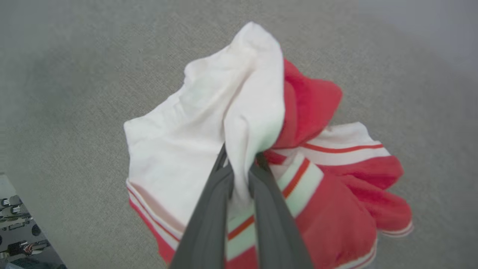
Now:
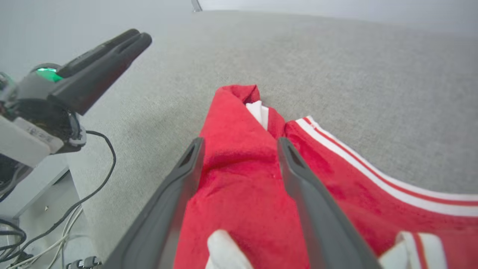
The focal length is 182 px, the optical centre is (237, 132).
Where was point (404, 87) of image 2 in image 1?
[314, 68]
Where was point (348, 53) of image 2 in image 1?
[282, 19]
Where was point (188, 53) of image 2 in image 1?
out of view
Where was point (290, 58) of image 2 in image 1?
[226, 10]
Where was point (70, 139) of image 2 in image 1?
out of view
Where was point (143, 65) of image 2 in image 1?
out of view
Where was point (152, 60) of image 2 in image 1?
out of view
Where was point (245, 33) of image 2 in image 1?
out of view
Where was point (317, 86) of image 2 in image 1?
hidden
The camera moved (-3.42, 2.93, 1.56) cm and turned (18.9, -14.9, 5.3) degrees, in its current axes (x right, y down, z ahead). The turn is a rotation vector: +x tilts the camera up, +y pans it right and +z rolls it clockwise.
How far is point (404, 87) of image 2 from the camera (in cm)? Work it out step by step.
Match in image 1: (314, 68)
Lens distortion: too large to triangulate
Estimated depth ≈ 18.2 cm
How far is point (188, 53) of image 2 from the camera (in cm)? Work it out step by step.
Match in image 1: out of view, so can't triangulate
Estimated depth ≈ 36.4 cm
